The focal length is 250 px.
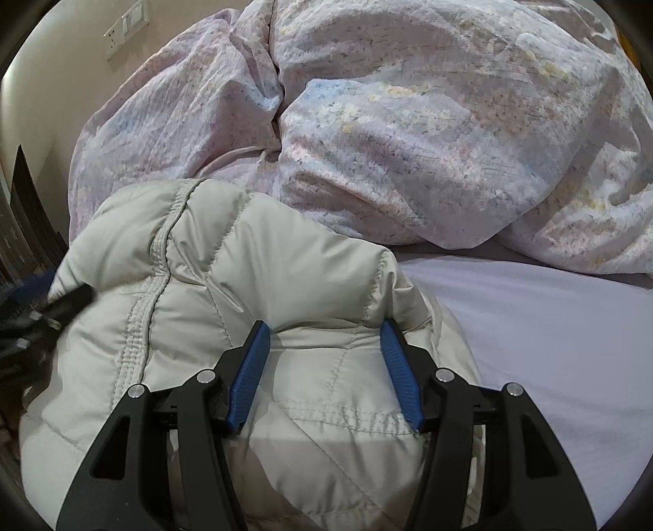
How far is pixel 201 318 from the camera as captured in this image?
0.106 metres

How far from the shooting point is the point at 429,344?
0.348ft

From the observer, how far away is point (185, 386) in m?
0.064

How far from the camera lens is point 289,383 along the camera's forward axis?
0.094m

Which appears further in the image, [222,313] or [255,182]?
[255,182]

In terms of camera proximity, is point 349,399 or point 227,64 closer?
point 349,399

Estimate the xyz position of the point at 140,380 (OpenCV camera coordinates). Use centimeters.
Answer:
(-8.5, 5.3, 8.2)

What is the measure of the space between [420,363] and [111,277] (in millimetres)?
163

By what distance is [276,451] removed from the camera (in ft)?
0.216

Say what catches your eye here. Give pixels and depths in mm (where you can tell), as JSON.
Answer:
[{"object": "switch plate", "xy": [124, 29]}, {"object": "crumpled pink floral duvet", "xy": [408, 122], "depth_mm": 165}, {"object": "jacket", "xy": [228, 277], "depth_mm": 116}]

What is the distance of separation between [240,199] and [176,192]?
46 millimetres

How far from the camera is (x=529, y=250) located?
0.590ft

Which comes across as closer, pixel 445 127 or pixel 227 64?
pixel 445 127

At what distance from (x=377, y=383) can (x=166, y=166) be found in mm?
300

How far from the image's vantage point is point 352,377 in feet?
0.311

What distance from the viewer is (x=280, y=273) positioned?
11.7 centimetres

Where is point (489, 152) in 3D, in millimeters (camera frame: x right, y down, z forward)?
(126, -87, 151)

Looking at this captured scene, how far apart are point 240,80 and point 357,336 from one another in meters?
0.261
